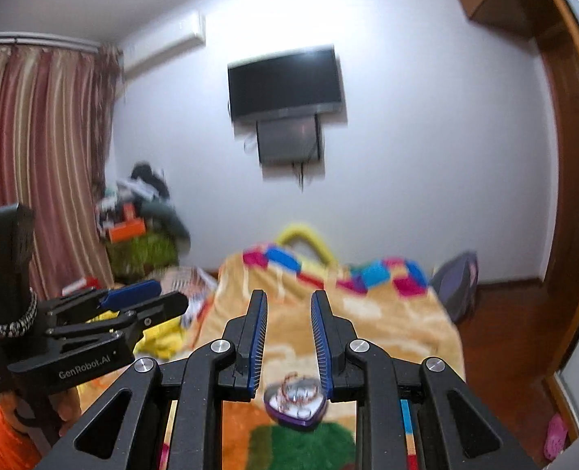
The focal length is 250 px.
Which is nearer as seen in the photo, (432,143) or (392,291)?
(392,291)

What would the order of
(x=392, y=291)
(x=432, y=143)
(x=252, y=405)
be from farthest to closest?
1. (x=432, y=143)
2. (x=392, y=291)
3. (x=252, y=405)

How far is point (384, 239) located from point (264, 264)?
39.57 inches

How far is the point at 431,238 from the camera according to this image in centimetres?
148.6

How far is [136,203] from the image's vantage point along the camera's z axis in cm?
155.8

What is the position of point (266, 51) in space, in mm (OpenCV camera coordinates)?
(-154, -1259, 1386)

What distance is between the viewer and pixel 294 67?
1324 millimetres

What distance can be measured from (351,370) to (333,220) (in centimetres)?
157.9

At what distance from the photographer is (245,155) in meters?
1.638

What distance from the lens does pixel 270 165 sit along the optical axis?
1.619 m

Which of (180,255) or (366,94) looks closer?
(366,94)

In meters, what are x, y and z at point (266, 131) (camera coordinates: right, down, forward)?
(-0.139, -0.650, 1.479)

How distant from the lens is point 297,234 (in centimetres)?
167.0

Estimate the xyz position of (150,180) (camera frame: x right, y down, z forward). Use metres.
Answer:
(-1.106, -0.434, 1.757)

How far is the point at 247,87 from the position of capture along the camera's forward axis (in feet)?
4.680

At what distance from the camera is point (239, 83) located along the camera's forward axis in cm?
142.8

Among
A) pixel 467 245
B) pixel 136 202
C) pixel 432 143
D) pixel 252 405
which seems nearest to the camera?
pixel 252 405

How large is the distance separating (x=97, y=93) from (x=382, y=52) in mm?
2327

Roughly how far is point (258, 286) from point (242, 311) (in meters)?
0.107

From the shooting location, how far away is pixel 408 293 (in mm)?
766

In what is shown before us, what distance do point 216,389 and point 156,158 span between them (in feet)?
7.089

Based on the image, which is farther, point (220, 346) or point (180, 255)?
point (180, 255)

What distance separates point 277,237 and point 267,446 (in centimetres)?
151.3
